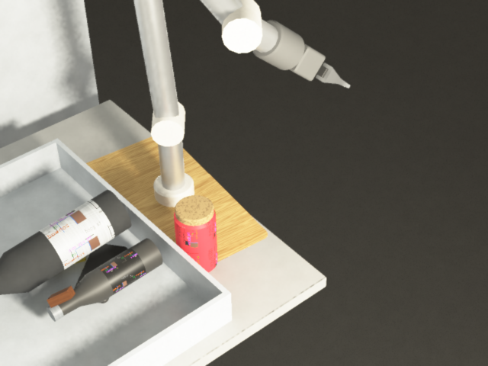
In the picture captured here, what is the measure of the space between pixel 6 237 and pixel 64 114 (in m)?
0.50

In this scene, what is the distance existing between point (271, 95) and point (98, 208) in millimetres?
2107

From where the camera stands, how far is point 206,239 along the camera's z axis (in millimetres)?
1633

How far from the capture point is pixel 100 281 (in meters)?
1.60

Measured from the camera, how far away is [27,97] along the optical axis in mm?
2086

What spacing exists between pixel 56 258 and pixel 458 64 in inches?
105.23

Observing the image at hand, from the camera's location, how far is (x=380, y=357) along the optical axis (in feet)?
8.68

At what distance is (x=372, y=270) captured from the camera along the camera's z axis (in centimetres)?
291.8

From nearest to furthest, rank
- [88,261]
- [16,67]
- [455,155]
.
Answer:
[88,261] → [16,67] → [455,155]

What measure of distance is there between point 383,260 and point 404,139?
2.236ft

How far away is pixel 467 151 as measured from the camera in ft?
11.13

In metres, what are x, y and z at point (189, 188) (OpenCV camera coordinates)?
(-0.116, 0.012, 1.840)

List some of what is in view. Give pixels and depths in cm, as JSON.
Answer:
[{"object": "bottle", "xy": [111, 277], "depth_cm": 160.8}, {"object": "jar", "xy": [197, 230], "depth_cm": 161.0}]

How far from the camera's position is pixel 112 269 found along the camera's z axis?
1.61 metres

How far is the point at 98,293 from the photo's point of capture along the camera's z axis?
1595mm

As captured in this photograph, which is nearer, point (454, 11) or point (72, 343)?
point (72, 343)

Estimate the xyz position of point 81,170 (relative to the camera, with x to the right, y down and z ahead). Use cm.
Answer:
(-34.6, -2.7, 185.0)

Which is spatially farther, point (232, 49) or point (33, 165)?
point (33, 165)
